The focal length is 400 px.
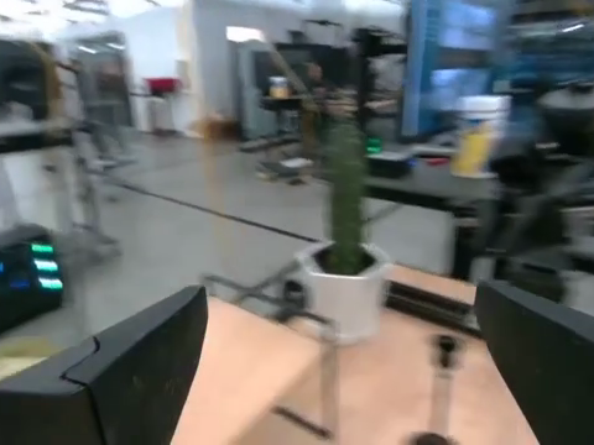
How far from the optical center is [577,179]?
0.445 meters

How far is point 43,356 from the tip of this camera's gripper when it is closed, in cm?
32.4

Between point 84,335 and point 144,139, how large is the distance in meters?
3.792

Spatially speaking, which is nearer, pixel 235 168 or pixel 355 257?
pixel 355 257

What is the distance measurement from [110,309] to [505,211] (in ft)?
7.707

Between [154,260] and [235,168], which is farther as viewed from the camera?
[235,168]

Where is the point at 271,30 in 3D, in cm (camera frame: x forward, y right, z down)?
(495.3, -31.3, -237.7)

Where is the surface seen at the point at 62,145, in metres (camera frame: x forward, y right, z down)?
(2.529, -1.479, -0.488)

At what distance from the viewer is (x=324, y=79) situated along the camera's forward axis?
4646 millimetres

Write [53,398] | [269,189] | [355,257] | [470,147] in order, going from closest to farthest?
[53,398], [355,257], [470,147], [269,189]

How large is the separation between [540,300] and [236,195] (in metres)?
4.353

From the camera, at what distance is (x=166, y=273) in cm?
274.5

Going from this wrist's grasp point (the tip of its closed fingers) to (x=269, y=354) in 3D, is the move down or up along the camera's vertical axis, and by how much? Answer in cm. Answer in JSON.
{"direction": "down", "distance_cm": 12.8}

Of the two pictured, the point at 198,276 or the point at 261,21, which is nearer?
the point at 198,276

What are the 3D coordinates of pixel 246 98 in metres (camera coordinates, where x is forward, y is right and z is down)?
(4.837, -0.602, -1.496)

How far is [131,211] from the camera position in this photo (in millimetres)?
3936

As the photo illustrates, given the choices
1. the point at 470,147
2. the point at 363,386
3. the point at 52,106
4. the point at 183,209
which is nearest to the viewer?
the point at 363,386

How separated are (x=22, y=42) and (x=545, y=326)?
9.731 ft

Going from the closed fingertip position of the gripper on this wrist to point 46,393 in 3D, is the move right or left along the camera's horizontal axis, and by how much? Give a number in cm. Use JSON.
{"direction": "left", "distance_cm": 4.4}

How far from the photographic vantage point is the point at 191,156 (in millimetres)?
5321

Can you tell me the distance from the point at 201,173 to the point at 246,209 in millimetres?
1322

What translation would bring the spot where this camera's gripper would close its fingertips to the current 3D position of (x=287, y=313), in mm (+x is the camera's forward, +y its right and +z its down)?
(680, -30, 159)

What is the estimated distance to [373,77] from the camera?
1.334 metres

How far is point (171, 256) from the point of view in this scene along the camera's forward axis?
9.850 feet

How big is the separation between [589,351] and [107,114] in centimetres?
422.2

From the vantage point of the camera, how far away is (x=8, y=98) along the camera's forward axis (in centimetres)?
234.0

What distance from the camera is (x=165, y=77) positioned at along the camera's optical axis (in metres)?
4.982
